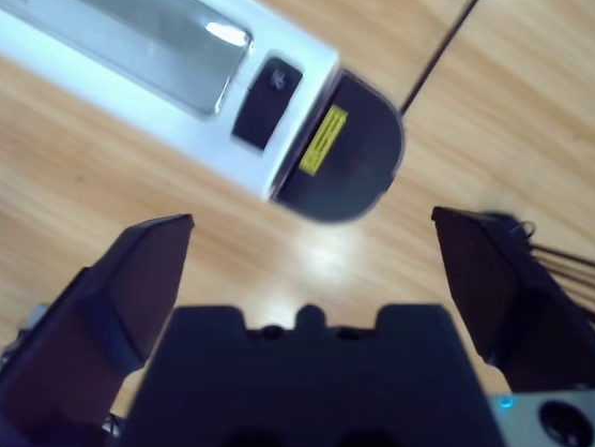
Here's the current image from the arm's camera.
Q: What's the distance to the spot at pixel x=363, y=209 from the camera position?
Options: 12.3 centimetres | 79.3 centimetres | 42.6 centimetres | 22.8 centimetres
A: 22.8 centimetres
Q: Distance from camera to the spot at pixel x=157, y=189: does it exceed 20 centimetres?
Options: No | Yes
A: Yes
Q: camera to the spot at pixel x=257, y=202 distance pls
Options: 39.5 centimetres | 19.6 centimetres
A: 39.5 centimetres
